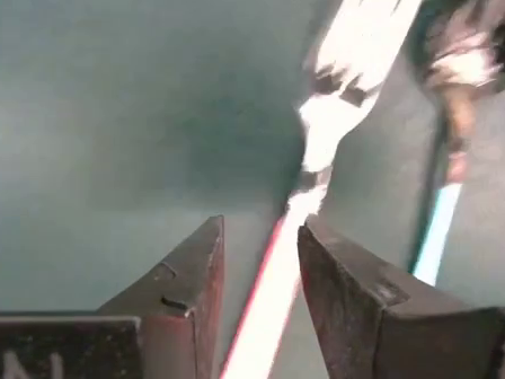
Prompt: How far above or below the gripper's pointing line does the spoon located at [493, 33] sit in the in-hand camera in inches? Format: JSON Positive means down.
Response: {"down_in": -2.3}

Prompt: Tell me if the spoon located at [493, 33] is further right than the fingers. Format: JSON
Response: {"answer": true}

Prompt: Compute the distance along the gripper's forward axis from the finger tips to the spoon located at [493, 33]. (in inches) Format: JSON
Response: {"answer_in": 1.8}

